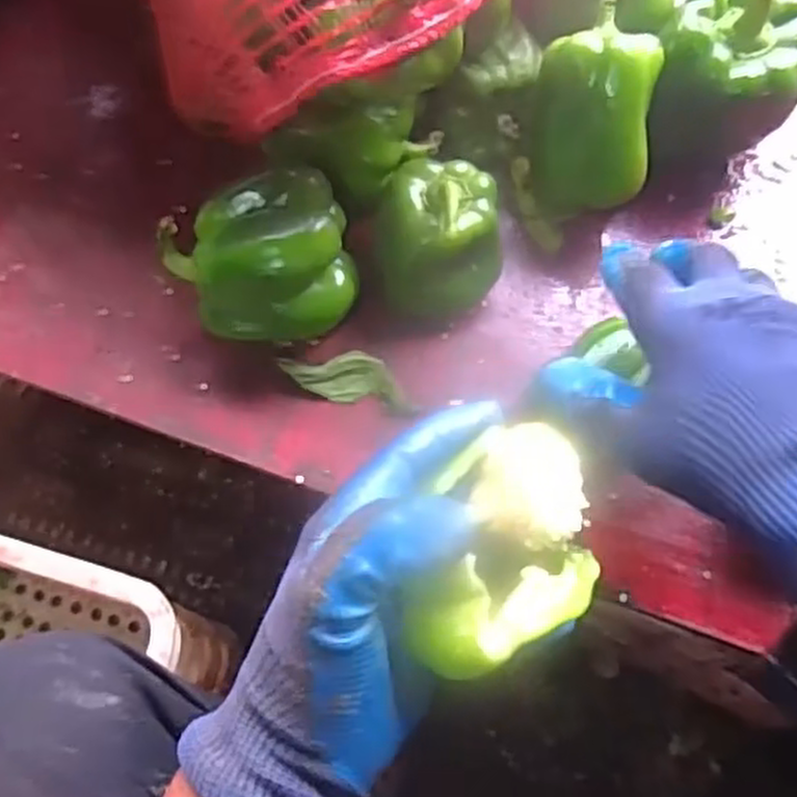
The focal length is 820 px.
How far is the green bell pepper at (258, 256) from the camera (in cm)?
47.3
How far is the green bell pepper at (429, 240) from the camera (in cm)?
47.8
